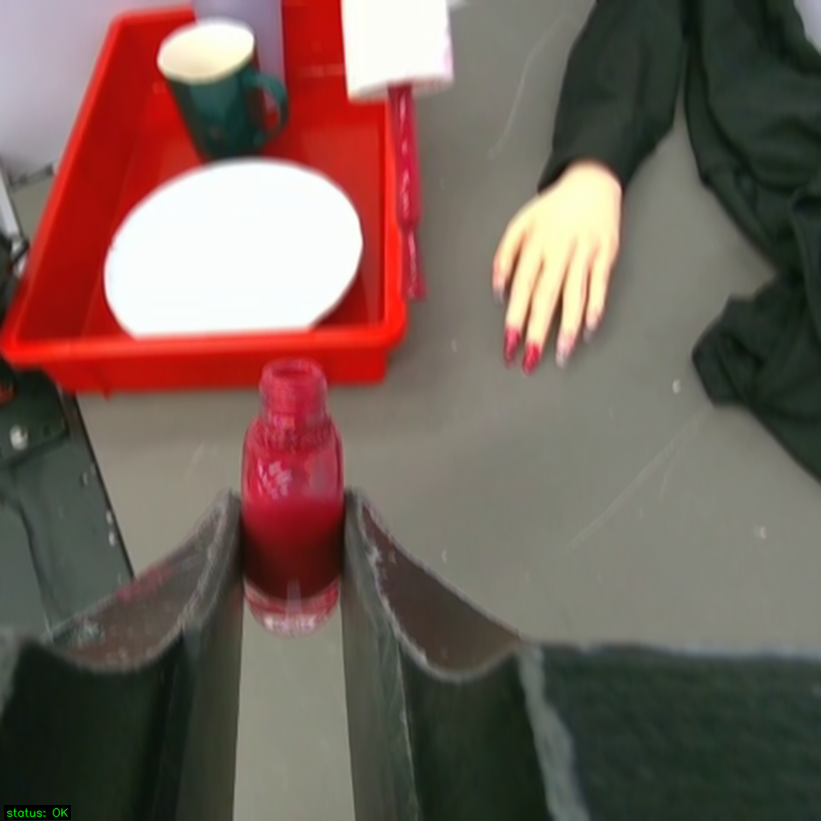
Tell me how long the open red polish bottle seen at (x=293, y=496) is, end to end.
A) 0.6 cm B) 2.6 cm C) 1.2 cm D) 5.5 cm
D)
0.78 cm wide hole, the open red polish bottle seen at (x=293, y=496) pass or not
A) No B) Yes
A)
